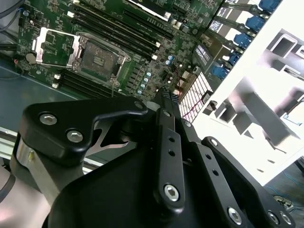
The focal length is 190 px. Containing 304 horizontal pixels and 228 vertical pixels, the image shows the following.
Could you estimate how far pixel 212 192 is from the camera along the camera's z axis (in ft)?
0.230

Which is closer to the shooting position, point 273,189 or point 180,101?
point 180,101

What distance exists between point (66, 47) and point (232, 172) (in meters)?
0.341

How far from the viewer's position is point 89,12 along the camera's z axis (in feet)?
0.986

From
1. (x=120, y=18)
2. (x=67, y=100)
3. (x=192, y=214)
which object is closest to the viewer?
(x=192, y=214)

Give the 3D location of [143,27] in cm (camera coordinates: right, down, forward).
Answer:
(-1.2, -14.2, 31.2)

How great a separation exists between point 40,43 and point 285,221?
0.345 metres

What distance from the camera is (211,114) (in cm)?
22.2

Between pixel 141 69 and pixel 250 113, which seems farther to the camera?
pixel 250 113

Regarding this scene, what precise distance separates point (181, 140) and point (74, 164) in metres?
0.060

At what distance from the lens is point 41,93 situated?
0.345 meters

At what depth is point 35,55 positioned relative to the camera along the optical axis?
0.341 m

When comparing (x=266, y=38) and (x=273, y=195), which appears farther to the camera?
(x=273, y=195)

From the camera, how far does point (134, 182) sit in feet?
0.228

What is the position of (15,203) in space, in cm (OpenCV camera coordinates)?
(-26.9, 17.9, 37.0)

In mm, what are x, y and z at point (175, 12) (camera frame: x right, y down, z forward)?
(38, -158, 296)

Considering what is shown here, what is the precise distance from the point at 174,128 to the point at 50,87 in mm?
342

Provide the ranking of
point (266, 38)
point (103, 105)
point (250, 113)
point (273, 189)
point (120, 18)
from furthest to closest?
point (273, 189)
point (250, 113)
point (120, 18)
point (266, 38)
point (103, 105)

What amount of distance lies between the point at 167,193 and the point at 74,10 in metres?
0.322

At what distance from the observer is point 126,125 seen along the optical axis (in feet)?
0.352

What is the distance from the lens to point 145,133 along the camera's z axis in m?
0.109

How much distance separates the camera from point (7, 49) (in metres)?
0.349

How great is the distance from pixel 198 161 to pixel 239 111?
364 millimetres
